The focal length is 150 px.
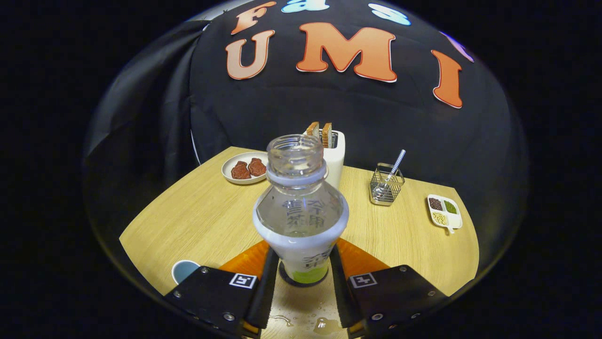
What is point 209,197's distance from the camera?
392 millimetres

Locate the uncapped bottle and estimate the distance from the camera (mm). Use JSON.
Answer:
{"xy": [301, 212], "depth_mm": 83}

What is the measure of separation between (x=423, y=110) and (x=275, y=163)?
1.885 ft

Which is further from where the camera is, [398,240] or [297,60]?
[297,60]

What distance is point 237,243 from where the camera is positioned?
26.4 cm

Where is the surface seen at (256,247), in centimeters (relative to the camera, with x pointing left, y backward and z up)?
(4.4, -11.8, -7.3)

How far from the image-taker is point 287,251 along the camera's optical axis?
0.287 ft

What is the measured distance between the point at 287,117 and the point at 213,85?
20.98 inches

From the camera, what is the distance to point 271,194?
0.090 metres

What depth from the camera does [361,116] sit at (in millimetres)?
478

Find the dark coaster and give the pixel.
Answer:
(288, 280)

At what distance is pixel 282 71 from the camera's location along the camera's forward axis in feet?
1.527

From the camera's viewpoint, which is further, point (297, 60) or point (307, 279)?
point (297, 60)

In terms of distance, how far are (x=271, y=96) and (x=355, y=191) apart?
52.9 centimetres

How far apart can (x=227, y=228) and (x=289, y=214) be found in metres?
0.292

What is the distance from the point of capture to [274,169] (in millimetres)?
78

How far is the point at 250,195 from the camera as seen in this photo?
420 millimetres

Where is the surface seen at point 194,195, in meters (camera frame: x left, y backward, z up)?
(0.348, -0.386, -0.071)

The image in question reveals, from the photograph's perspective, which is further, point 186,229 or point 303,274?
point 186,229
